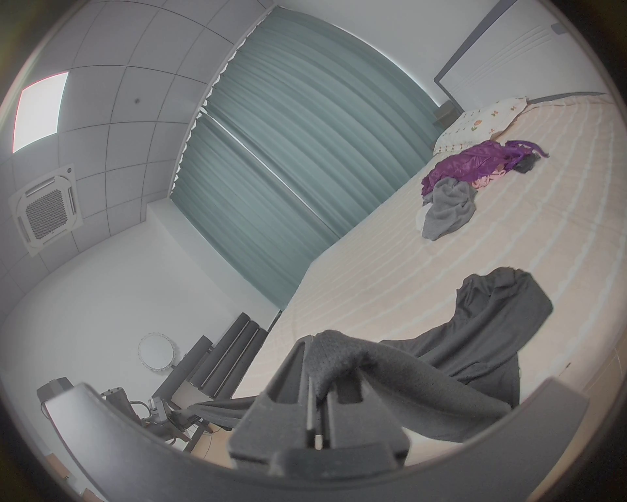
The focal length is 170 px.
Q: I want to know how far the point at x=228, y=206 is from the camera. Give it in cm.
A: 212.3
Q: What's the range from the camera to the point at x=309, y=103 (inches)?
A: 52.9
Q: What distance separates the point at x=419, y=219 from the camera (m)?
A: 0.551
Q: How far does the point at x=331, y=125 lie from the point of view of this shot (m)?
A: 1.403
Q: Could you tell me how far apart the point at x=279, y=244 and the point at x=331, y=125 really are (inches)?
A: 58.5
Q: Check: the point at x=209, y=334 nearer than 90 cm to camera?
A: No.
